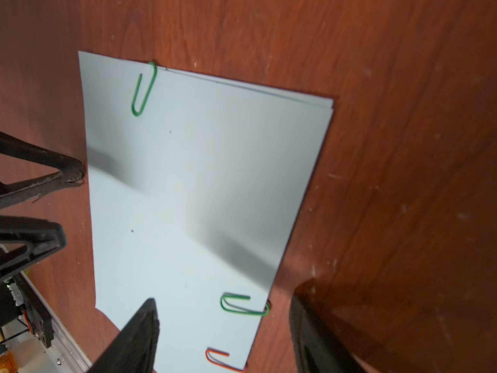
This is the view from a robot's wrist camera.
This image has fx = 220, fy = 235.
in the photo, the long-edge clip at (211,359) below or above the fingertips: below
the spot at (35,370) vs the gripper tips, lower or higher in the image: lower
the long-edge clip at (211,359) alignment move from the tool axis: left: 0.4 inches, down: 2.4 inches
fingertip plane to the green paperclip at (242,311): 0.4 inches
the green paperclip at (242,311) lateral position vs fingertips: right: 0.3 inches
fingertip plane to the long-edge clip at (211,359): 0.5 inches
